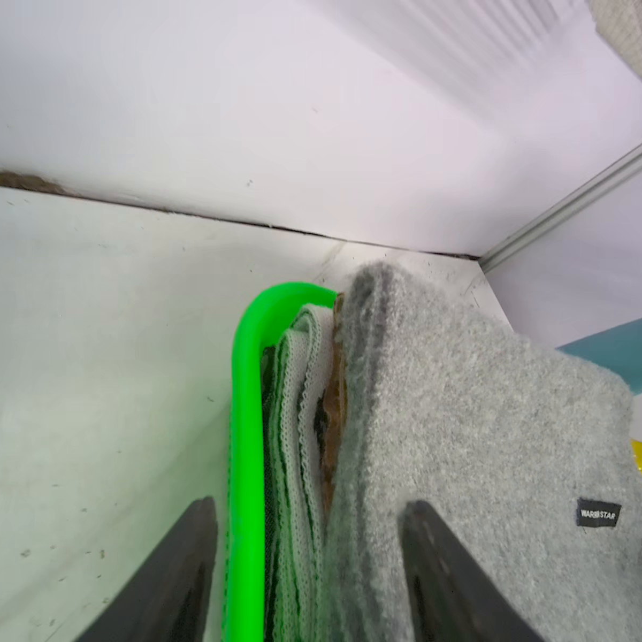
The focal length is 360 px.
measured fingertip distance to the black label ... 296 mm.
